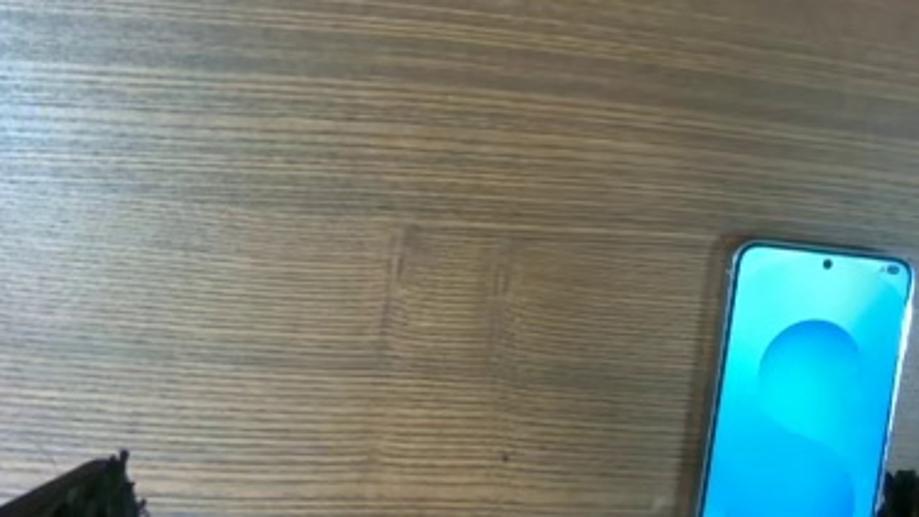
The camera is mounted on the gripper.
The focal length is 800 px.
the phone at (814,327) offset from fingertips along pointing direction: 17 centimetres
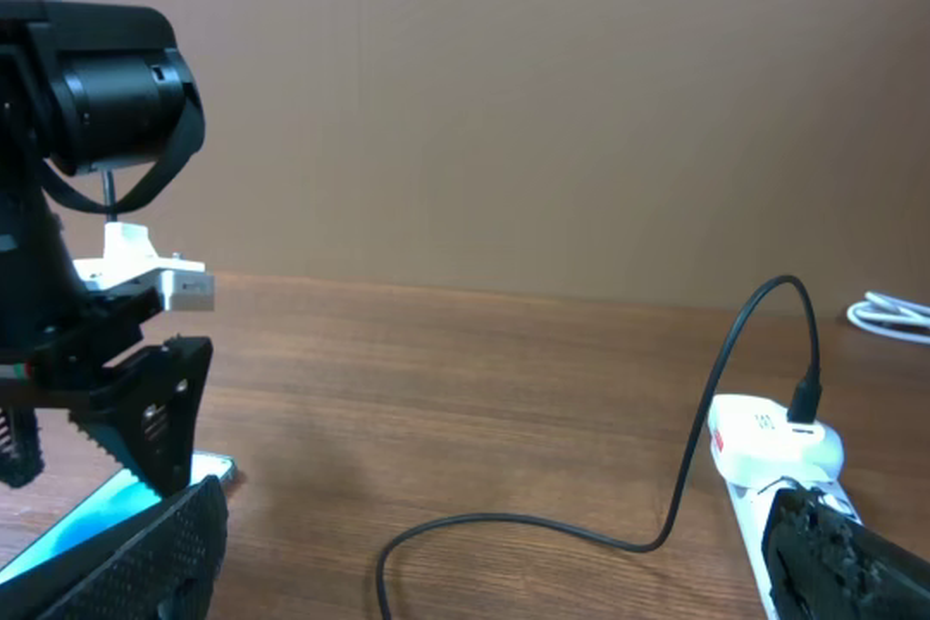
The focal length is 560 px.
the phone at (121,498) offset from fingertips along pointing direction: 18 centimetres
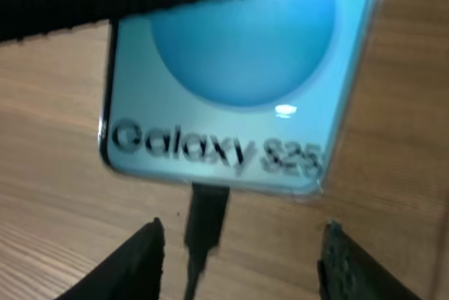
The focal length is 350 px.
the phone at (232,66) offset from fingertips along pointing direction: 3 centimetres
